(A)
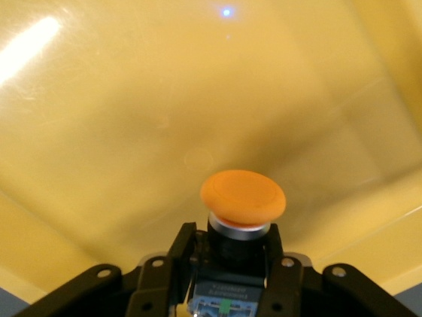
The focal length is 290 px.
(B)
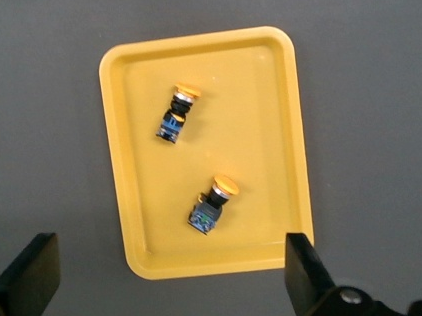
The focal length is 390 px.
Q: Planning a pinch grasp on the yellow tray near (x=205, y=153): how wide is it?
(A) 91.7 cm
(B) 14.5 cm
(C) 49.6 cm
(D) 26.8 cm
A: D
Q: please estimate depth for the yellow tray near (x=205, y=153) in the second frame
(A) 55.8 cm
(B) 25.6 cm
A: A
